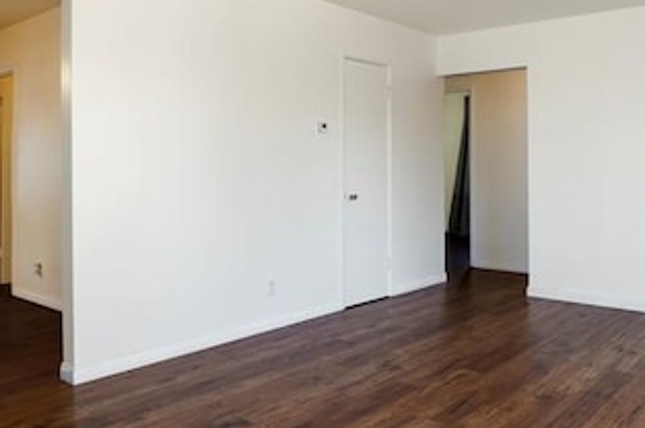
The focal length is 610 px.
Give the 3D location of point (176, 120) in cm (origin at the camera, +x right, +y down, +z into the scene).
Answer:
(-94, -61, 387)

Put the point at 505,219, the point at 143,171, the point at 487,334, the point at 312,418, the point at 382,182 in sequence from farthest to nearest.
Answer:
the point at 505,219
the point at 382,182
the point at 487,334
the point at 143,171
the point at 312,418

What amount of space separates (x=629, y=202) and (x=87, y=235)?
4.36 meters

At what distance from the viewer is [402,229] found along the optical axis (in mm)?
5970

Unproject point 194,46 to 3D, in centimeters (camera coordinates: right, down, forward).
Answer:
(-84, -111, 394)

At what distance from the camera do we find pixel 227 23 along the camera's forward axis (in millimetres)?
4144

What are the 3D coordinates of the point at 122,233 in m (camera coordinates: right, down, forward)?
(-1.19, 0.11, 3.62)

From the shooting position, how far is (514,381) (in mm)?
3614

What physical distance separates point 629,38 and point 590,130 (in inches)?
33.0

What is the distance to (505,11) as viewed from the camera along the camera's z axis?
5198 millimetres

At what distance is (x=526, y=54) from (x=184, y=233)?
3.71 m

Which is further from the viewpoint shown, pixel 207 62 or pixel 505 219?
pixel 505 219

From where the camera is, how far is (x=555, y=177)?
5684 mm

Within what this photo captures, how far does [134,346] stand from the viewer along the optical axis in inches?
147

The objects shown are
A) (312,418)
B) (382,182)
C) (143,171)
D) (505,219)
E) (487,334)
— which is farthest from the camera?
(505,219)

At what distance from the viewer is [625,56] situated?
5.20m

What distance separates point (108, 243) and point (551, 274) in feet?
13.3

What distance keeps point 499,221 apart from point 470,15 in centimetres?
282

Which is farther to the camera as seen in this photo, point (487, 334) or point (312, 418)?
point (487, 334)

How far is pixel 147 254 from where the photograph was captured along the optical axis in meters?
3.76

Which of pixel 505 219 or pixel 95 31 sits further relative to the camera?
pixel 505 219

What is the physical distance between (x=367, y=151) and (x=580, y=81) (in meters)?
2.00

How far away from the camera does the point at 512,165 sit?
7219mm
